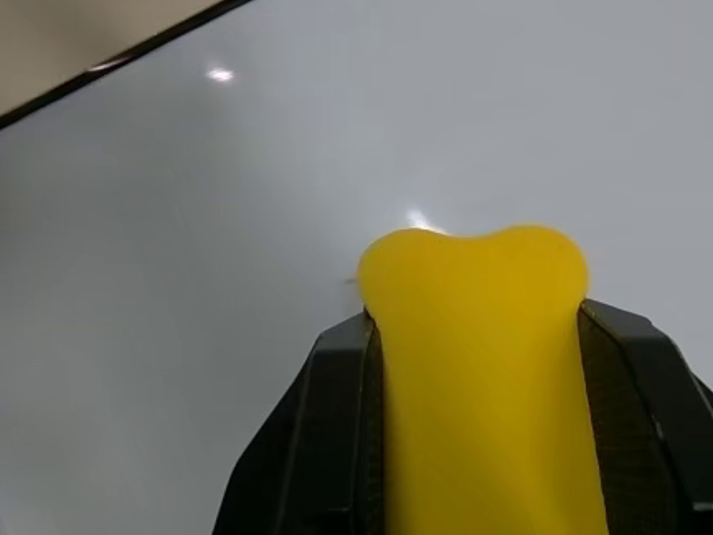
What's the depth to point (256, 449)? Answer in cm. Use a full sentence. Along the camera's viewing axis, point (256, 449) is 7.0 centimeters out.
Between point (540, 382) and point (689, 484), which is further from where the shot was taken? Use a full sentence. From the camera's viewpoint, the farther of point (689, 484) and point (540, 382) is point (540, 382).
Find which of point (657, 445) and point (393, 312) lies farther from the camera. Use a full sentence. From the camera's viewpoint, the farther of point (657, 445) and point (393, 312) is point (393, 312).
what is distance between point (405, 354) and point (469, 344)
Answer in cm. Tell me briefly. Straight-line distance, point (405, 354) to point (469, 344): 0.9 centimeters.
